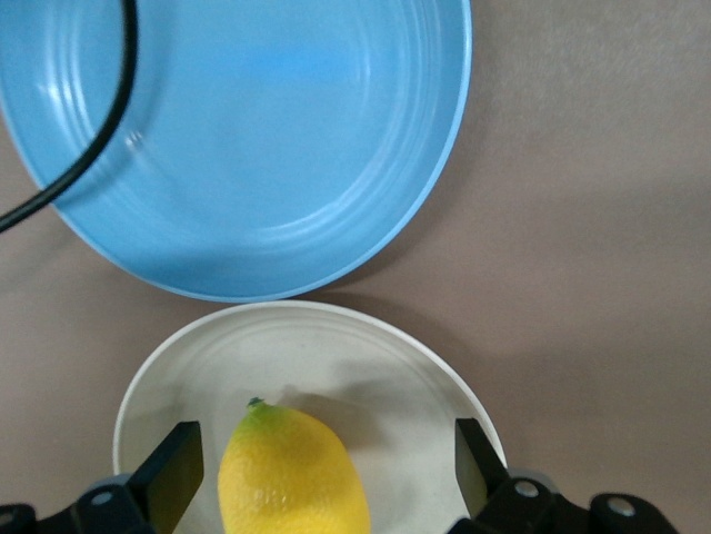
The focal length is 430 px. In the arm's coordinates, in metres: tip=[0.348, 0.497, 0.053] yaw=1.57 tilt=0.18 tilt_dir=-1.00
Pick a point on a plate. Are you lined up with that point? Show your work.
Plate: pixel (383, 361)
Going straight down, the gripper lands at: (346, 379)
Offset right in the image ≈ 0.017 m
Offset up in the image ≈ 0.010 m
Image right, in the arm's axes = (cos(yaw), sin(yaw)) = (cos(1.57), sin(1.57)) = (0.001, 1.000)
Image up, in the arm's axes = (-sin(yaw), cos(yaw)) = (-1.000, 0.001)
Move = offset right × image right + offset up × image up = 0.017 × (0.001, 1.000) + 0.010 × (-1.000, 0.001) = (-0.010, 0.017) m
Goal = tip + move = (0.348, 0.497) + (-0.010, 0.017) = (0.338, 0.514) m
Length of the move = √((-0.010)² + 0.017²) = 0.01972 m
Lined up (within 0.02 m)? 0.01972 < 0.02, so yes
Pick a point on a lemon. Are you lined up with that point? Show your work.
Lemon: pixel (294, 473)
Going straight down, the gripper lands at: (346, 379)
Offset right in the image ≈ -0.015 m
Offset up in the image ≈ -0.022 m
Image right, in the arm's axes = (cos(yaw), sin(yaw)) = (cos(1.57), sin(1.57)) = (0.001, 1.000)
Image up, in the arm's axes = (-sin(yaw), cos(yaw)) = (-1.000, 0.001)
Move = offset right × image right + offset up × image up = -0.015 × (0.001, 1.000) + (-0.022) × (-1.000, 0.001) = (0.022, -0.015) m
Goal = tip + move = (0.348, 0.497) + (0.022, -0.015) = (0.370, 0.482) m
Length of the move = √(0.022² + (-0.015)²) = 0.027 m
Lined up (within 0.02 m)? 0.027 ≥ 0.02, so no
